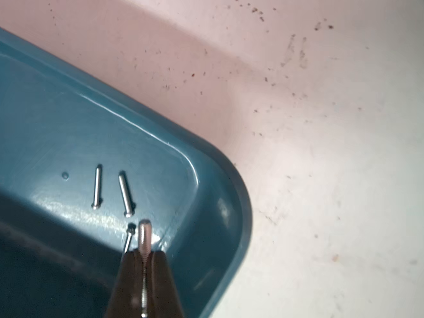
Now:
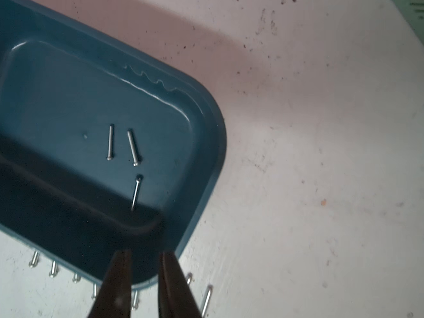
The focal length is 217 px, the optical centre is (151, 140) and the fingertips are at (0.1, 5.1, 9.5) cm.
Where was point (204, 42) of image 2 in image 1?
[217, 71]
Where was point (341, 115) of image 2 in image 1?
[367, 166]
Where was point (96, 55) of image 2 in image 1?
[78, 83]
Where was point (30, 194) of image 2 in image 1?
out of view
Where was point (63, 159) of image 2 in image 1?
[38, 202]
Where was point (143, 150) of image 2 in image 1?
[137, 196]
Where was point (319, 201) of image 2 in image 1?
[331, 257]
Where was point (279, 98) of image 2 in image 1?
[301, 144]
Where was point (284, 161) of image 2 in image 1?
[298, 213]
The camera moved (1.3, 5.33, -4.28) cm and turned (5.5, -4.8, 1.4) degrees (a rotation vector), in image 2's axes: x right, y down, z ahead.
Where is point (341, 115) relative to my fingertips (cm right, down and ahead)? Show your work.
Match in image 1: (367, 166)
Lens distortion: small
With the camera's turn undone = (367, 166) rotated by (-5.5, 4.8, -1.4) degrees = (412, 185)
Parallax in x = 412 − 341 = 71 px
Pixels from centre = 412 − 151 = 261 px
Depth = (focal length × move right − pixels from centre × move ahead) / parallax = (217 × 1.3 − 261 × (-4.28)) / 71 = (282.1 − (-1117.08)) / 71 = 1399.18 / 71 = 19.7 cm
Right of the camera = (x − centre x) × depth / focal length = (341 − 151) × 19.7 / 217 = 17.2 cm
Down from the camera = (y − centre y) × depth / focal length = (115 − 140) × 19.7 / 217 = -2.3 cm
From the fingertips = (right, down, depth) − fingertips = (17.2, -2.3, 19.7) − (0.1, 5.1, 9.5) = (17.1, -7.4, 10.2) cm
Would the fingertips close on that exact spot? no
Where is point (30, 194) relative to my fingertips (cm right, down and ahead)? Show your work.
Match in image 1: out of view, so can't triangulate
Depth by eye ≈ 22.4 cm
Right of the camera ≈ -12.5 cm
Down from the camera ≈ 5.2 cm
From the fingertips = (right, down, depth) − fingertips = (-12.5, 5.2, 22.4) − (0.1, 5.1, 9.5) = (-12.6, 0.1, 12.9) cm
Would the fingertips close on that exact spot? no
